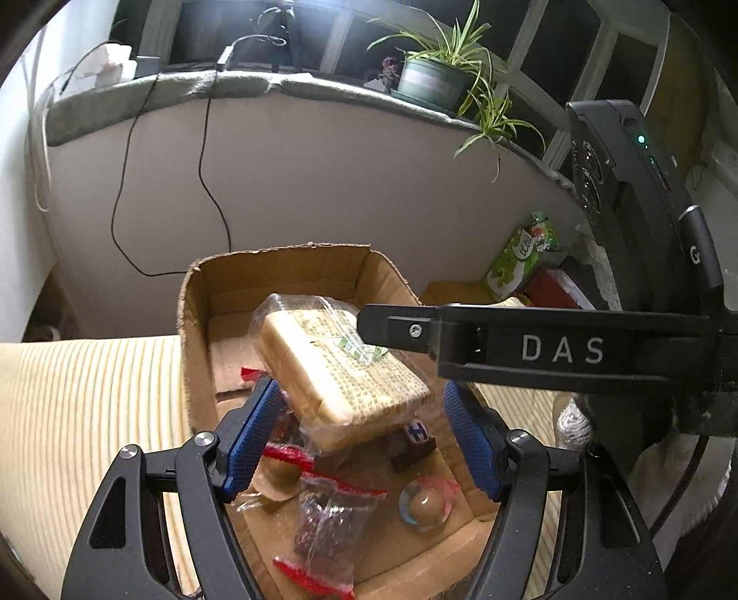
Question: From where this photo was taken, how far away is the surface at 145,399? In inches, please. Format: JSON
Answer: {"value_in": 6.4}

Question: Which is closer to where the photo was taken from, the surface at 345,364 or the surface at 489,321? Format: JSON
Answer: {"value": "surface at 489,321"}

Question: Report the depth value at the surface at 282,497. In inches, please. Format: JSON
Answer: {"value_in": 5.9}

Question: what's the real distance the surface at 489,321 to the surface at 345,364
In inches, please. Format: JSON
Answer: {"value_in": 4.2}

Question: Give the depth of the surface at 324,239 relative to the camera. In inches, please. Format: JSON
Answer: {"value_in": 22.2}

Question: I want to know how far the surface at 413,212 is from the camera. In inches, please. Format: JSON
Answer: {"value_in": 23.1}

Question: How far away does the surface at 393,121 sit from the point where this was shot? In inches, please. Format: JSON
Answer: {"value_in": 16.3}

